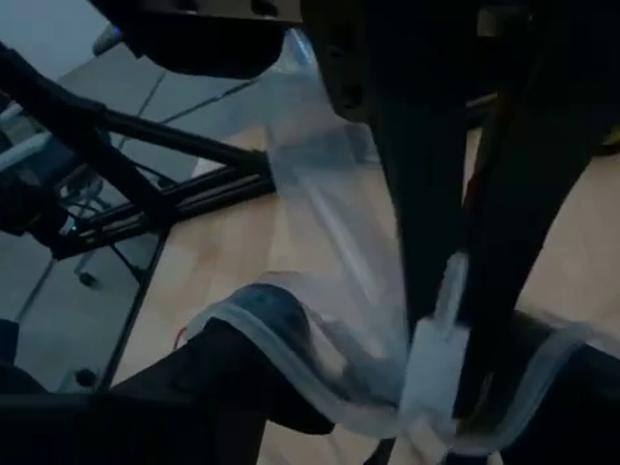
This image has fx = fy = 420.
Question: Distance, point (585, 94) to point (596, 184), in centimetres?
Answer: 36.7 centimetres

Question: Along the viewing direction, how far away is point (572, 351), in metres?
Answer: 0.066 metres

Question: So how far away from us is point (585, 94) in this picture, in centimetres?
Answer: 6.6 centimetres

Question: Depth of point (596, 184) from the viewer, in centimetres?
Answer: 36.5 centimetres

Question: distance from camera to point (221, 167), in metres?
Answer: 0.663 metres

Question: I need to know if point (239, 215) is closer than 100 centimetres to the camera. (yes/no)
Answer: yes

